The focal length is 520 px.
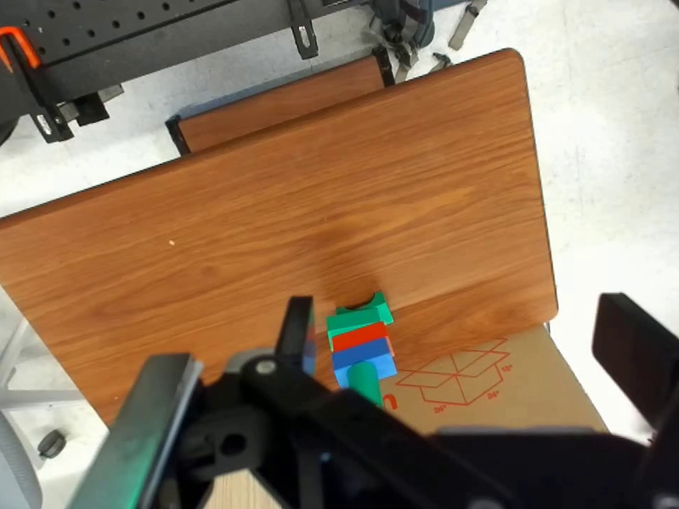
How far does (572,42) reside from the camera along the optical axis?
124.5 centimetres

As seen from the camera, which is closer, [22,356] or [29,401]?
[29,401]

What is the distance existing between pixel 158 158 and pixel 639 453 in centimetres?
129.2

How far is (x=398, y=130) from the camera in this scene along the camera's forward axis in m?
0.536

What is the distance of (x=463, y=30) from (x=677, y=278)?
1045 millimetres

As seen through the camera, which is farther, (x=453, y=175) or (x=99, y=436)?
(x=99, y=436)

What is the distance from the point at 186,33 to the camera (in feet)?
1.715

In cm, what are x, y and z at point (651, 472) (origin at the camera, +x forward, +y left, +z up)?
(7.3, -4.5, -3.2)

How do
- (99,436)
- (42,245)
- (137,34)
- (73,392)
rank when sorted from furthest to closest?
(99,436)
(73,392)
(42,245)
(137,34)

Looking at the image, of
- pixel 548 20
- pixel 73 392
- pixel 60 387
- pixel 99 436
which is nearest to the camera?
pixel 548 20

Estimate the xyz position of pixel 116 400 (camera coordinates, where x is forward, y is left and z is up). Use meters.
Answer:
(0.658, 0.274, -0.181)

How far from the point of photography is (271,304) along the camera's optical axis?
618 millimetres

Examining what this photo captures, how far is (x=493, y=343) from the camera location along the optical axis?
2.213 ft

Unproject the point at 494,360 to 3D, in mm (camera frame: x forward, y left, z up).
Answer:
(659, -200, -138)

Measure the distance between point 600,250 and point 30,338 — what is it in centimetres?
161.5

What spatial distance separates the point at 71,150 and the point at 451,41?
91.4 centimetres

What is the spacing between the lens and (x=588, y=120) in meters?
1.333

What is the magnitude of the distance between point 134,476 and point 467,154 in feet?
1.708

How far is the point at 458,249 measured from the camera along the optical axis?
60.7 cm

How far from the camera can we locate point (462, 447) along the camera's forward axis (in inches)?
3.56

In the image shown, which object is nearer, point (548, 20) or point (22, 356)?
point (548, 20)

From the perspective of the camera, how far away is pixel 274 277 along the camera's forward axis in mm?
602

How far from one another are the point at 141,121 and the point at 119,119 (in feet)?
0.155
